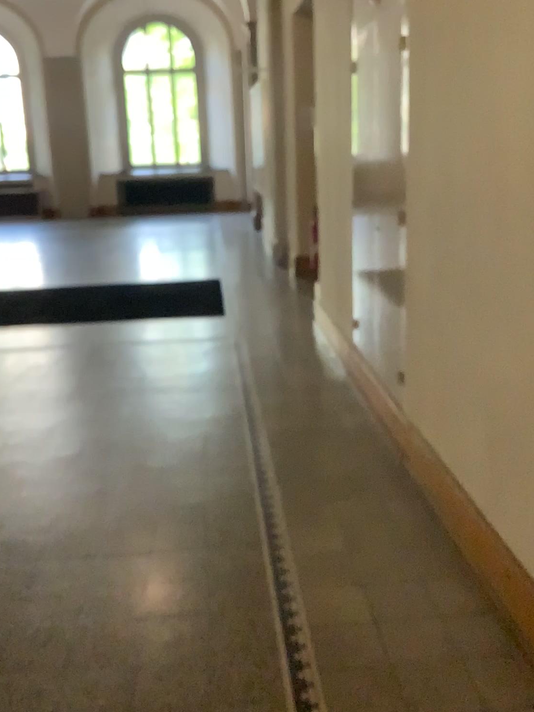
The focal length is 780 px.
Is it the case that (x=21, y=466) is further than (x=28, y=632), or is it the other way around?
(x=21, y=466)

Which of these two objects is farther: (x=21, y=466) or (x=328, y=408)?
(x=328, y=408)

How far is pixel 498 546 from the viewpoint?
2394 millimetres

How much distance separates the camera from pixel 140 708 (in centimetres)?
209

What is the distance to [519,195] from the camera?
209cm

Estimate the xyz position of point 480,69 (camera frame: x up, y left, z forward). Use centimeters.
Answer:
(85, -63, 228)

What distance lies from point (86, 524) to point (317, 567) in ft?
3.10

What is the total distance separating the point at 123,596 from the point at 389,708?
943 millimetres

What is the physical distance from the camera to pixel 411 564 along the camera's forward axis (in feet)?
8.92

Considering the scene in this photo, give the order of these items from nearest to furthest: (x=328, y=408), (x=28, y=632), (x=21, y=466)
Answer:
(x=28, y=632)
(x=21, y=466)
(x=328, y=408)

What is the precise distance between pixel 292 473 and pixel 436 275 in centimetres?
111

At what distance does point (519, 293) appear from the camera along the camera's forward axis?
215cm

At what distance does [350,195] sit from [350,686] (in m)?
2.47

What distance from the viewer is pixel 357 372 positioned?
4392mm

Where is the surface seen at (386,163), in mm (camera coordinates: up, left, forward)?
(916, -569, 3693)

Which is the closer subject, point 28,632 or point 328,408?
point 28,632

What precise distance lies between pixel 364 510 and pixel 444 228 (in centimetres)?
113

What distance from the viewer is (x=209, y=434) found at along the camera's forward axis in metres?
3.97

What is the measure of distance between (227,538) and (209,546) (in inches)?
3.1

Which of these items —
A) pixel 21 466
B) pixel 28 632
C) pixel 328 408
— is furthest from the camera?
pixel 328 408

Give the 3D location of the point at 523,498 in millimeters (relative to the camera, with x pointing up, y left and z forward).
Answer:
(-392, -705, 2202)

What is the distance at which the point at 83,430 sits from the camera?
160 inches

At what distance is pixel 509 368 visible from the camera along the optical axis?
227cm
